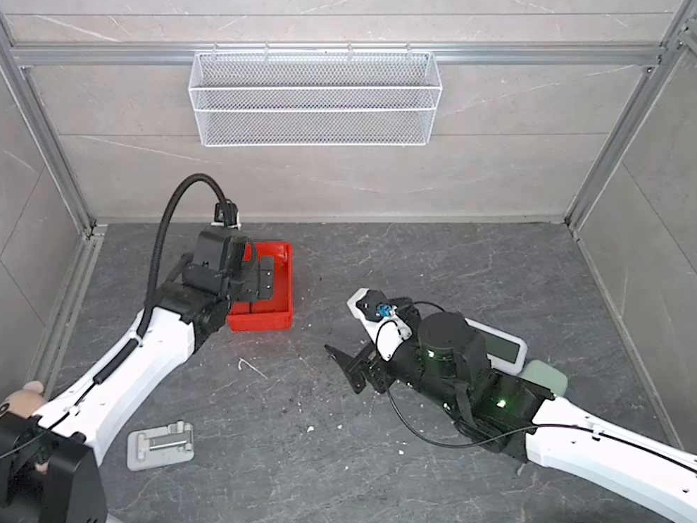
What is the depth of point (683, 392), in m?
0.933
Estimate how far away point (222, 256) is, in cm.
64.2
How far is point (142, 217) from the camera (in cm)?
126.0
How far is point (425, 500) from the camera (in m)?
0.832
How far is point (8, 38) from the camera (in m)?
0.907
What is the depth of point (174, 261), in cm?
115.6
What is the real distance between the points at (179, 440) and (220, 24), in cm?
72.9
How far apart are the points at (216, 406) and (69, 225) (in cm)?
60.8
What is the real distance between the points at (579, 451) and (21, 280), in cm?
97.7
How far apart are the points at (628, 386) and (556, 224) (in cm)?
43.8
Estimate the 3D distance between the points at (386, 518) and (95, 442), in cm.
53.8
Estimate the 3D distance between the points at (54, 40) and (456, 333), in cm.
86.8
